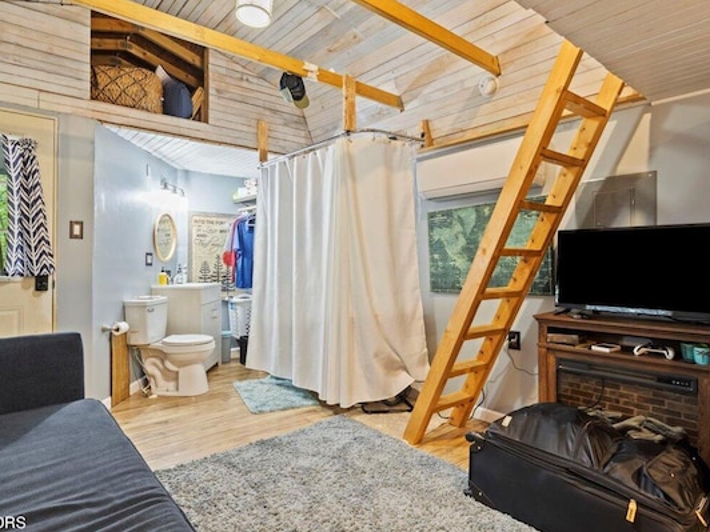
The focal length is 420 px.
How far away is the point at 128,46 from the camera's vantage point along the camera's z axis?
3.35 metres

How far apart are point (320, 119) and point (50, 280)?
2753mm

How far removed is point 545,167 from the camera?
9.14 feet

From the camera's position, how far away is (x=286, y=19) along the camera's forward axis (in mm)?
3172

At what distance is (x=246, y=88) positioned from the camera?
154 inches

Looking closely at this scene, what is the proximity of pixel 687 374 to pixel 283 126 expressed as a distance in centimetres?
366

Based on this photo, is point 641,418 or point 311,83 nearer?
point 641,418

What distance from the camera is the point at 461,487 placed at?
7.00 feet

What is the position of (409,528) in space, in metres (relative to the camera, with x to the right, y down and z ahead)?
(0.22, 1.11, 1.79)

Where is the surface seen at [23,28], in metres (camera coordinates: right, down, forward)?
(-2.29, -1.64, 2.75)

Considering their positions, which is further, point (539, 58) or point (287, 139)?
point (287, 139)

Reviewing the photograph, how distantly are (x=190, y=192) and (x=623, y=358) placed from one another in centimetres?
462

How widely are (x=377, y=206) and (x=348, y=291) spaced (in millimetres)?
686

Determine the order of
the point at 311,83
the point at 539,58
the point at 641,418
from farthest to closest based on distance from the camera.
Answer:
the point at 311,83
the point at 539,58
the point at 641,418

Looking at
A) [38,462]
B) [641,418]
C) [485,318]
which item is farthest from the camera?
[485,318]

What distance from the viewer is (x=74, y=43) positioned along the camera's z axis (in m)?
2.96

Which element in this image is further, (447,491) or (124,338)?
(124,338)

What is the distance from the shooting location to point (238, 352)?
5033mm

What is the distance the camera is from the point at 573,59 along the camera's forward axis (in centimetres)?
220

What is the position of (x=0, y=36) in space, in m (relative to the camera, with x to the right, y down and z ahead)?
(-2.38, -1.54, 2.67)

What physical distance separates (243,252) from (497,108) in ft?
9.41

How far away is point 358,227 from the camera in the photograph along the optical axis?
3114 mm

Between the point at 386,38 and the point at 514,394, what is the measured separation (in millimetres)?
2737
